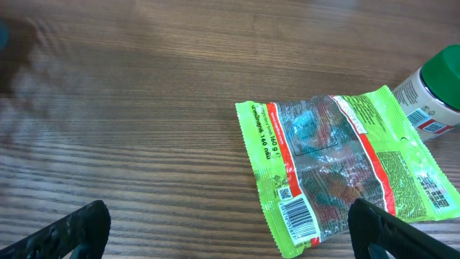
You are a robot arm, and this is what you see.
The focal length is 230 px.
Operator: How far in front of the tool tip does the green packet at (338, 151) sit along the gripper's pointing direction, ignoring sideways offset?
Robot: Approx. 11.0 cm.
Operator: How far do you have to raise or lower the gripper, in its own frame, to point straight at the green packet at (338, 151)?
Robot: Down 3.8 cm.
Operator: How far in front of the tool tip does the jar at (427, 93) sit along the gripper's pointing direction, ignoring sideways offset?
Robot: Approx. 14.0 cm.
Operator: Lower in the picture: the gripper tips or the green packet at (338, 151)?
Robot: The gripper tips.
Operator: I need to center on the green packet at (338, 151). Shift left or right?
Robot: Right.
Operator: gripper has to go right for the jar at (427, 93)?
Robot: Yes.
